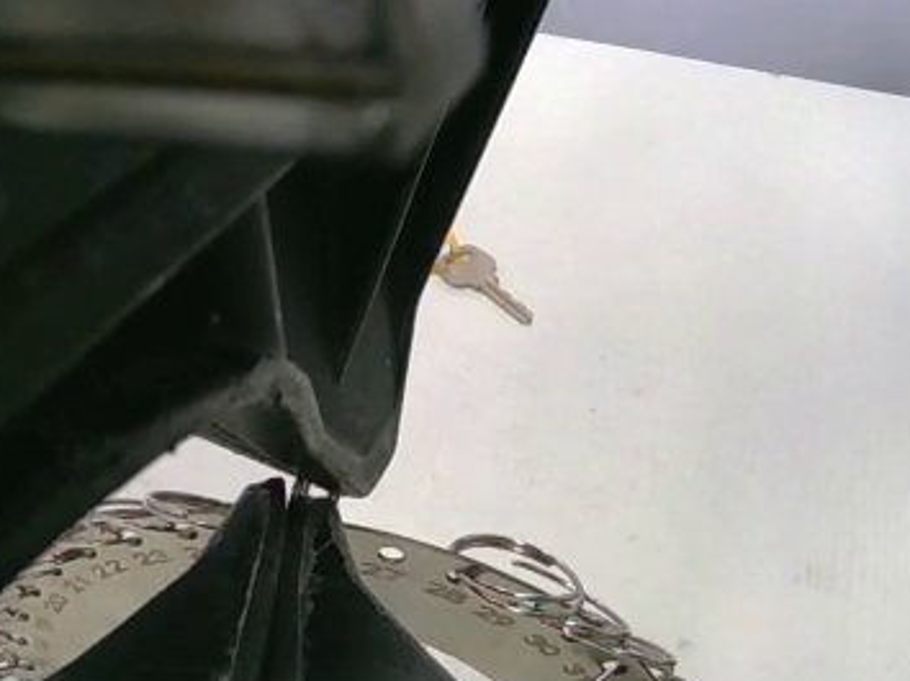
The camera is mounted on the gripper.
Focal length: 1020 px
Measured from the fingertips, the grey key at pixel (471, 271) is 31.5 cm away.
